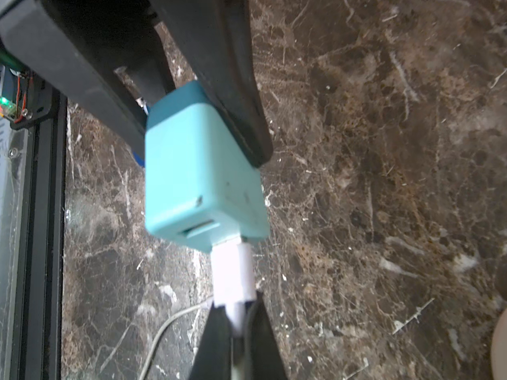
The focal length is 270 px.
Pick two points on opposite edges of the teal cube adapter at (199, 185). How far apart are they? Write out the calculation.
Physical size ≈ 5.0 cm
Edges: (181, 87), (211, 247)
Apparent size = √((211 − 181)² + (247 − 87)²) = 163 px
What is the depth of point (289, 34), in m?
0.270
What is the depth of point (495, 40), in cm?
21.1
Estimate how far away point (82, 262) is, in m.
0.274
